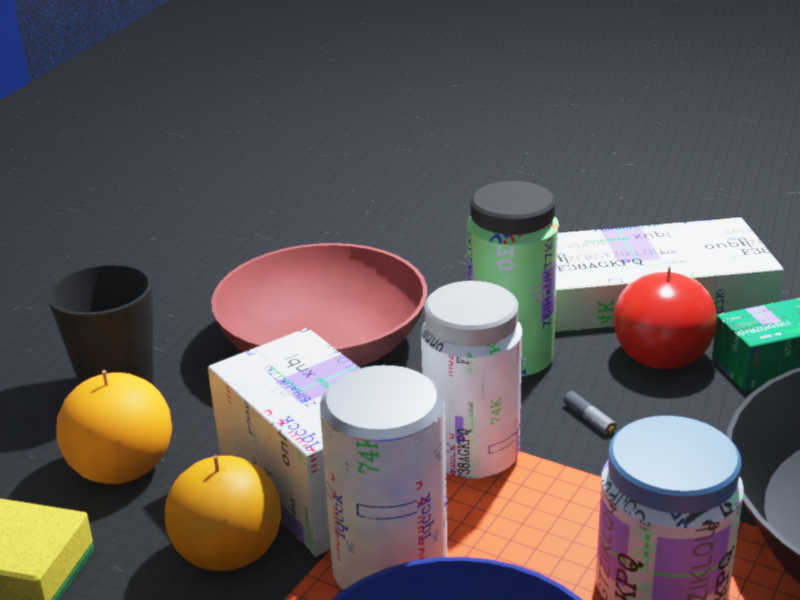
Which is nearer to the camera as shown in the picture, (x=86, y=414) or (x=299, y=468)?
(x=299, y=468)

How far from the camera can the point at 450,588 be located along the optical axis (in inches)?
24.89

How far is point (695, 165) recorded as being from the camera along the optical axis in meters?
1.18

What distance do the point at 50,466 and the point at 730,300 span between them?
511 mm

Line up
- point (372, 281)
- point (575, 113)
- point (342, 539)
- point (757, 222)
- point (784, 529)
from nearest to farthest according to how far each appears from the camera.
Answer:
point (342, 539) < point (784, 529) < point (372, 281) < point (757, 222) < point (575, 113)

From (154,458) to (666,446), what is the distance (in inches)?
12.71

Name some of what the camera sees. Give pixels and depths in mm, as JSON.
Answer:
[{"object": "cup", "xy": [107, 330], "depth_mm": 813}, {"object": "jar", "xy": [668, 512], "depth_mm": 611}]

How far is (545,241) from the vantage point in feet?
2.68

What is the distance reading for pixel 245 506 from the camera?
678 mm

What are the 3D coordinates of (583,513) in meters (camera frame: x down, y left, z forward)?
(0.130, -0.111, 0.737)

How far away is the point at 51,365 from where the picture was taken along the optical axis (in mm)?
907

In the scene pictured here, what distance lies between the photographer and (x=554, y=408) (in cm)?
83.7

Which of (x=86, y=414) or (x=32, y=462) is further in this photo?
(x=32, y=462)

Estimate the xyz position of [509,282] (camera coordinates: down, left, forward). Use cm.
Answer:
(-1.2, -7.4, 82.4)

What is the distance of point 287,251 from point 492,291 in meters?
0.26

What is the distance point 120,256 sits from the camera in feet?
3.46

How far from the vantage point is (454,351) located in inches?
28.30

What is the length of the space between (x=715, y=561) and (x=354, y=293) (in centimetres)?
40.9
